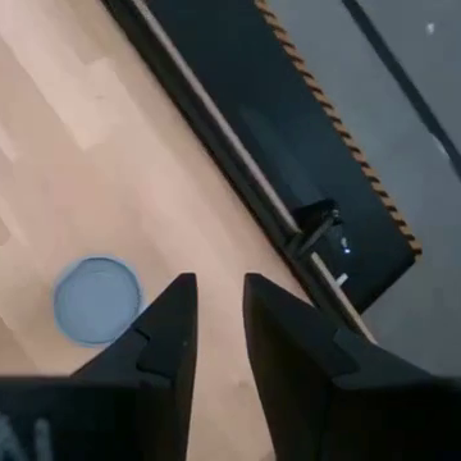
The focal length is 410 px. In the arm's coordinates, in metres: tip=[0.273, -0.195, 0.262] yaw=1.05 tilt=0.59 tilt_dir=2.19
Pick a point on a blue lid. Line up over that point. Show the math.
Blue lid: at (97, 300)
Going straight down, the gripper lands at: (106, 302)
Gap right in the image ≈ -0.015 m
Gap up in the image ≈ 0.002 m
Image right, in the arm's axes = (cos(yaw), sin(yaw)) = (cos(1.05), sin(1.05)) = (0.498, 0.867)
Image up, in the arm's axes = (-sin(yaw), cos(yaw)) = (-0.867, 0.498)
Move = gap right * image right + gap up * image up = -0.015 * (0.498, 0.867) + 0.002 * (-0.867, 0.498) = (-0.009, -0.012) m
Goal = tip + move = (0.273, -0.195) + (-0.009, -0.012) = (0.264, -0.207) m
Distance to move = sqrt((-0.009)^2 + (-0.012)^2) = 0.015 m
Already lined up (within 0.02 m)? 0.015 < 0.02, so yes
